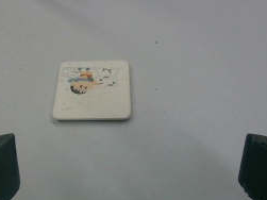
<question>Looking at the tile seen at (91, 91), how wide is it?</question>
<answer>Approximately 5.8 centimeters</answer>
<question>How far away from the viewer does the tile seen at (91, 91) sit?</question>
<answer>Approximately 18.0 centimeters</answer>
